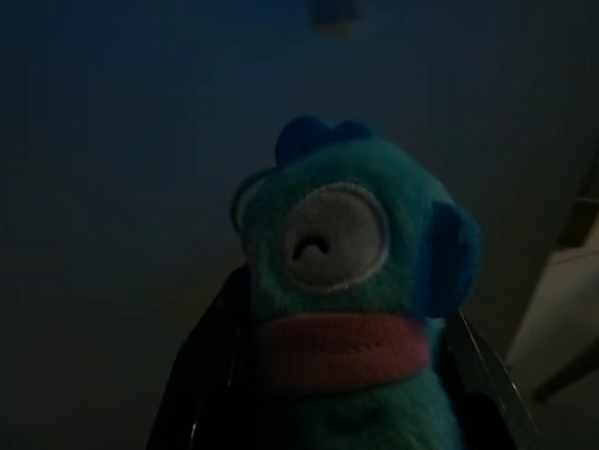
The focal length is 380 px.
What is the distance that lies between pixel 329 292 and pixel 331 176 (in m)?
0.023

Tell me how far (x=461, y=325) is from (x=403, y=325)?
0.017 metres

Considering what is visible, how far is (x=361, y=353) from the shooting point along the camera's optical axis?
0.214 feet

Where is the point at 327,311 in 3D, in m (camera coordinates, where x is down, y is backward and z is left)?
(0.016, -0.070, -0.005)

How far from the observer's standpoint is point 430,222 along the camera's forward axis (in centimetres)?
7.2

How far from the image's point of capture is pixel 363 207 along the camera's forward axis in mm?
73

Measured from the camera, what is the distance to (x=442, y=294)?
7.0 centimetres

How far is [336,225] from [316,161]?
1.6 cm

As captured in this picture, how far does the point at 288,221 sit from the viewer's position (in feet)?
0.253

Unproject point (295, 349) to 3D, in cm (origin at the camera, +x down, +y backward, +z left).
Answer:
(2.2, -6.9, 0.1)

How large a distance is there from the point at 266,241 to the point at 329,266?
15mm

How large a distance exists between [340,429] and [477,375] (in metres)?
0.027

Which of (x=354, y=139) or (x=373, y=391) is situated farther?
(x=354, y=139)

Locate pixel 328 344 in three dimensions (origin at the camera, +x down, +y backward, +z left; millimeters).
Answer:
(21, -67, -5)

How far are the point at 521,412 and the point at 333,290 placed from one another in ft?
0.123

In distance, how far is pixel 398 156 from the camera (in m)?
0.084

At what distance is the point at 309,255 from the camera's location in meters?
0.074

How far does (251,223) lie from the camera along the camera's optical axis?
3.16 inches

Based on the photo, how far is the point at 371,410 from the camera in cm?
6.3
